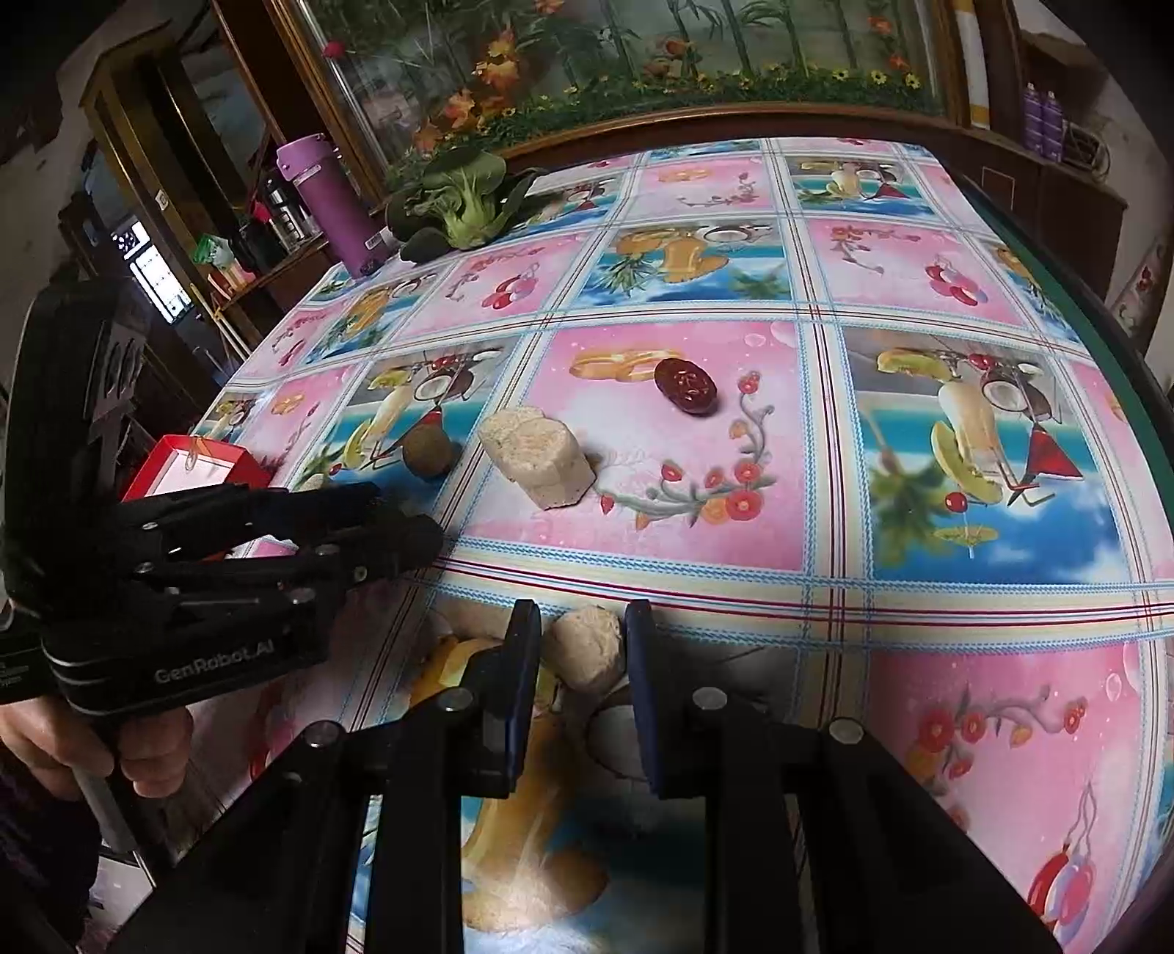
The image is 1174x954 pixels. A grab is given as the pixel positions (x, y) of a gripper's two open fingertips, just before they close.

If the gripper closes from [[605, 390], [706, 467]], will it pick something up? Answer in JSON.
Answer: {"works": false, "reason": "misses"}

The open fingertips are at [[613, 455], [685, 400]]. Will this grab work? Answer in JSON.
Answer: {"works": false, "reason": "finger_hits_object"}

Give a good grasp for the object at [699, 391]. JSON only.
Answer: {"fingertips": [[652, 420], [718, 372]]}

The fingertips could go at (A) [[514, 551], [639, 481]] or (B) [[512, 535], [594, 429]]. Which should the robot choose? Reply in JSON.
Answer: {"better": "B", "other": "slips"}

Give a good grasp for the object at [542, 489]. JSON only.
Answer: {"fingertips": [[497, 509], [611, 445]]}

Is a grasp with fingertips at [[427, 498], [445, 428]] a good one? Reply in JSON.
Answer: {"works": true}

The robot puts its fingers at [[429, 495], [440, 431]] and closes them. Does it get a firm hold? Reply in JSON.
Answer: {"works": true}

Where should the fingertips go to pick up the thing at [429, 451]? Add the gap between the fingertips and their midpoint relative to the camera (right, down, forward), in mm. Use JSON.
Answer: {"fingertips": [[401, 470], [471, 448]], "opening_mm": 37, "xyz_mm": [-64, -16, 190]}

